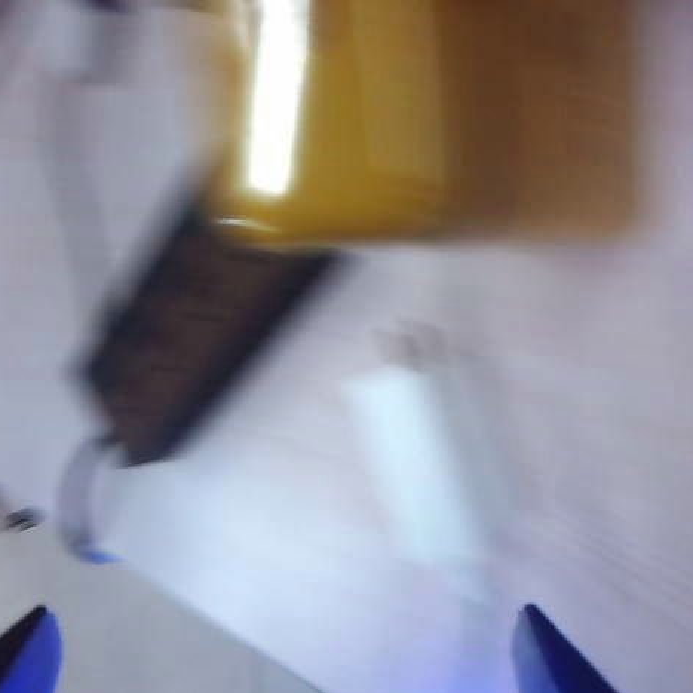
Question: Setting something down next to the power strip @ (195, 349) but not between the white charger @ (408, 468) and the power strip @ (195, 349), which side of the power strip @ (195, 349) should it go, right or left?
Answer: Left.

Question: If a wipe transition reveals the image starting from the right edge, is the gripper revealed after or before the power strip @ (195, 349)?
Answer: Before.

